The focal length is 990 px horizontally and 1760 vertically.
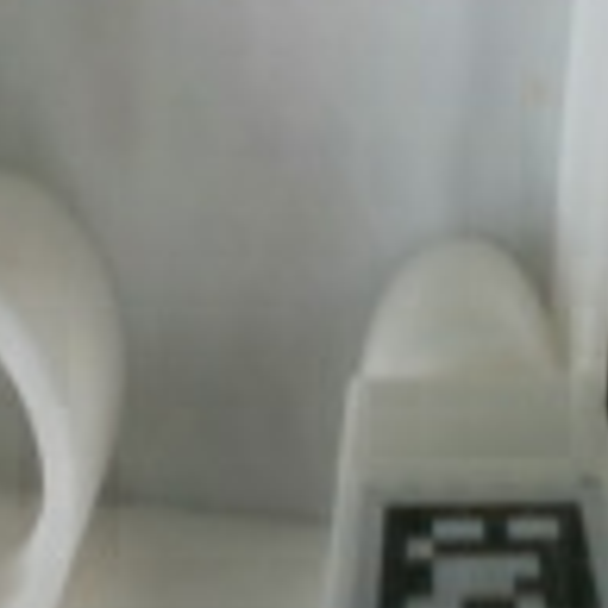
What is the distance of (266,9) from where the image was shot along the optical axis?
0.483 ft

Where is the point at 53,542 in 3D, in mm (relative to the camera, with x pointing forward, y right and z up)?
(137, -33, -18)

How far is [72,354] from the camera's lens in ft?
0.46

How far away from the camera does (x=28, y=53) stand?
0.15m

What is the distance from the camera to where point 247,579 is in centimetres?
15.1

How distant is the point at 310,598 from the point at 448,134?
4.4cm

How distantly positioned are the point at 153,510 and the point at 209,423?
0.040 ft

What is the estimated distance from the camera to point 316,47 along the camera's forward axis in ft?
0.48

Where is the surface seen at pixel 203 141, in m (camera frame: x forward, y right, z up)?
(0.152, -0.015, 0.014)

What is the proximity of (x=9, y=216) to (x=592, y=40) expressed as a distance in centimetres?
8.2

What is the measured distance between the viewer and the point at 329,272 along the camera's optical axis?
153 mm

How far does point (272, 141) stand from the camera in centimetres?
15.1

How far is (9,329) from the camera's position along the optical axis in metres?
0.13

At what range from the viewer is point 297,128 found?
0.15 m

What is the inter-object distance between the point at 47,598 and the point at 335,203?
0.169 feet

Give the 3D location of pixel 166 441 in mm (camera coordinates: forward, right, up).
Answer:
(160, -22, -12)

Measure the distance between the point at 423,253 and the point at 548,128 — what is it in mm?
22

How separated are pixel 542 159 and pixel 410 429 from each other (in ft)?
0.19
